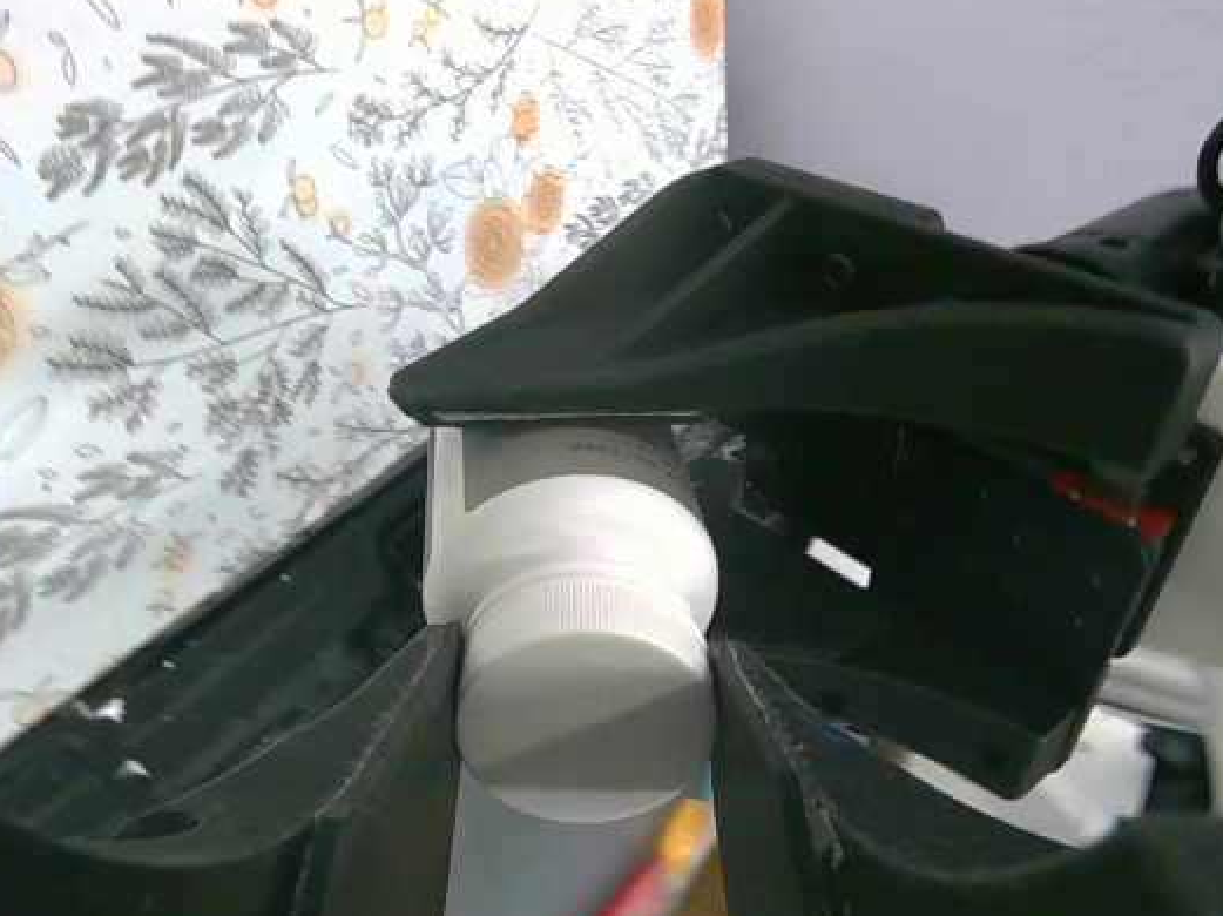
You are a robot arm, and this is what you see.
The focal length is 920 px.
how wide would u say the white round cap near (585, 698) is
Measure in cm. Probably around 3.6 cm.
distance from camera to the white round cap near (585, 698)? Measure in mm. It's about 129 mm away.
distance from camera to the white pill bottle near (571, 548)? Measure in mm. It's 138 mm away.
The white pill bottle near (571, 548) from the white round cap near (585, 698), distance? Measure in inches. About 0.9 in, straight-line.
